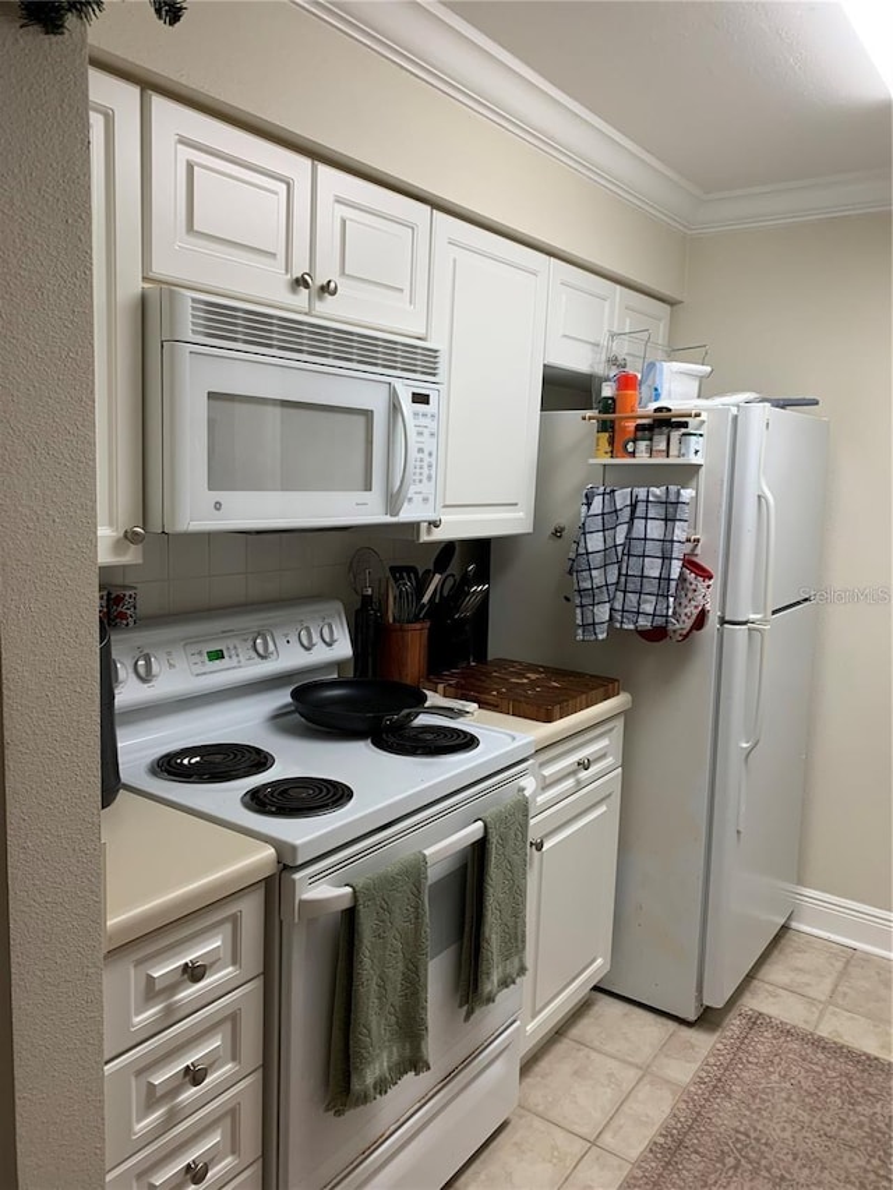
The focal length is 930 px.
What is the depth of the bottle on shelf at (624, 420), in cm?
250.4
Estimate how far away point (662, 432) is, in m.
2.447
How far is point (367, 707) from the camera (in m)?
2.166
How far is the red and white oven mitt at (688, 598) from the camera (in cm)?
243.6
